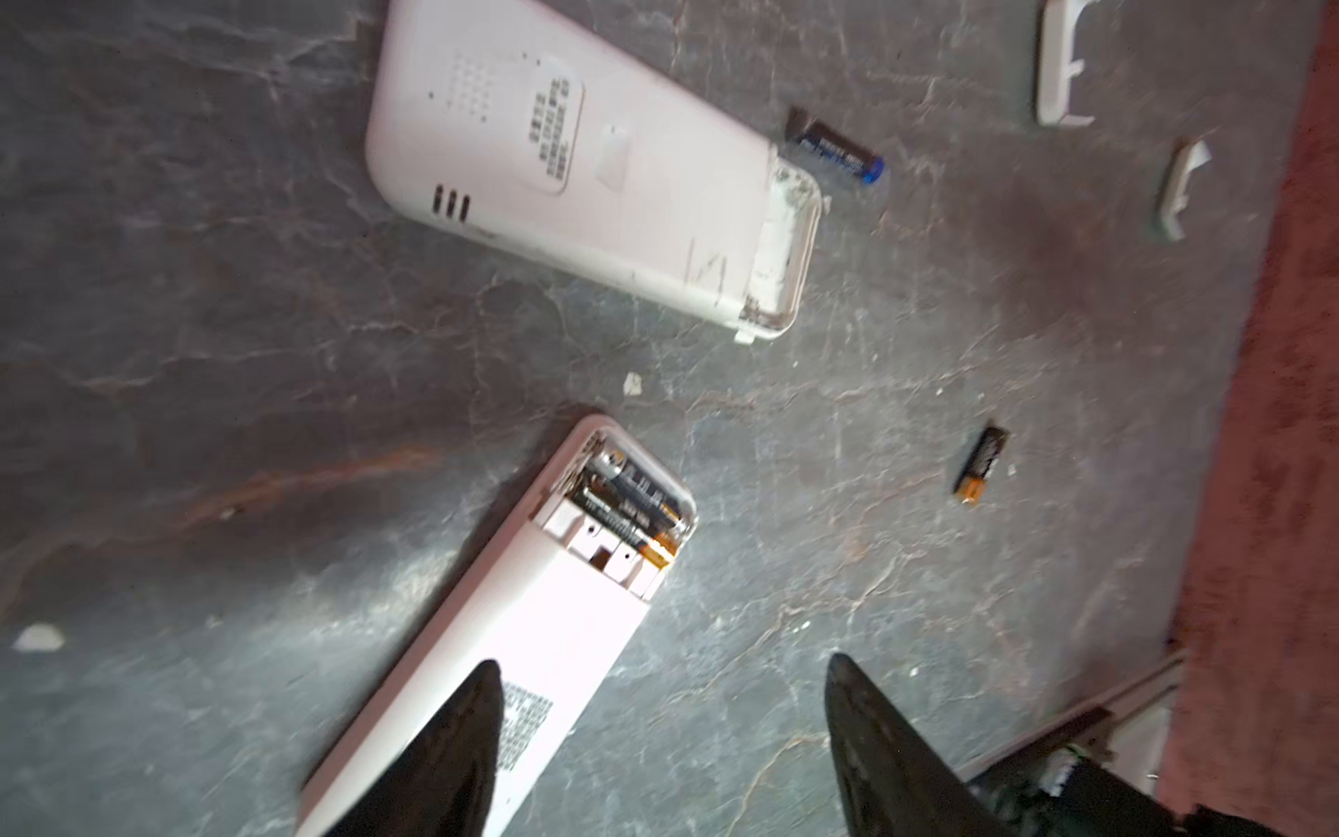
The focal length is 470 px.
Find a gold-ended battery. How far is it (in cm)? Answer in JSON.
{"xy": [979, 464], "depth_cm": 25.2}
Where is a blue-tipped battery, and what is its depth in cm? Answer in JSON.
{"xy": [837, 153], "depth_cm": 17.1}
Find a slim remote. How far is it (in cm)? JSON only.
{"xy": [581, 623], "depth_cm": 14.1}
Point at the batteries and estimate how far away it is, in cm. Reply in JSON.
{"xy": [624, 525], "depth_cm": 14.8}
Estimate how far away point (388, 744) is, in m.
0.121
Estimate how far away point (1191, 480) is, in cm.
44.6
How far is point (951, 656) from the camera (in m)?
0.281
